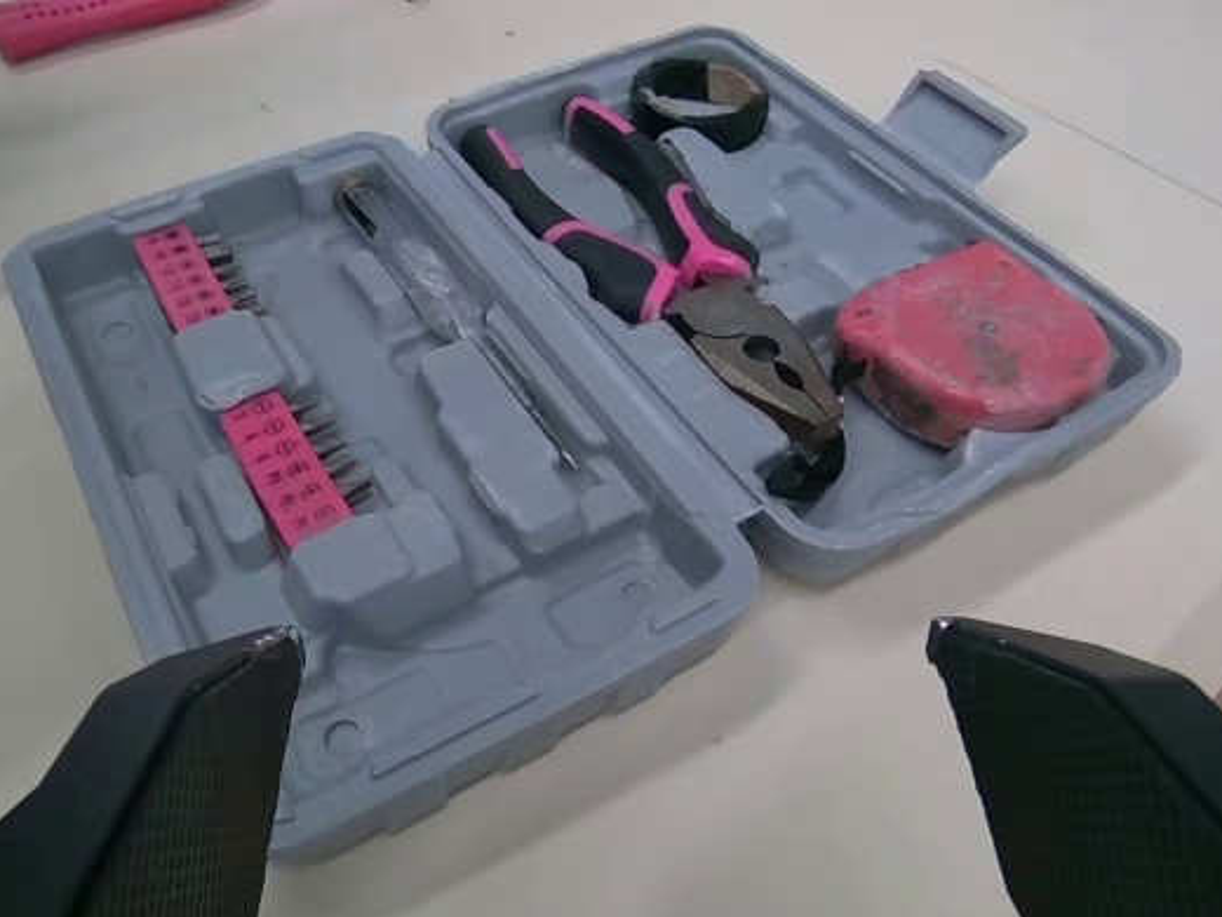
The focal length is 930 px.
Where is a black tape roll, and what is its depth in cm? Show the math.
Position in the image: (715, 99)
Edges: (634, 88), (767, 116)
Span in the image = √((767 - 634)² + (116 - 88)²) = 136 px
Actual span ≈ 4.4 cm
Depth = focal length × actual span / span in the image = 930 × 4.4 / 136 = 30.1 cm
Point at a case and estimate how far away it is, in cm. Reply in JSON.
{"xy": [501, 600], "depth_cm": 20.1}
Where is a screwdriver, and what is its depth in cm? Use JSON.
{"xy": [442, 304], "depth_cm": 25.1}
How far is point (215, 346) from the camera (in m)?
0.236
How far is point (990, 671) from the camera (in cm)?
8.7
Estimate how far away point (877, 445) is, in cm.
23.2
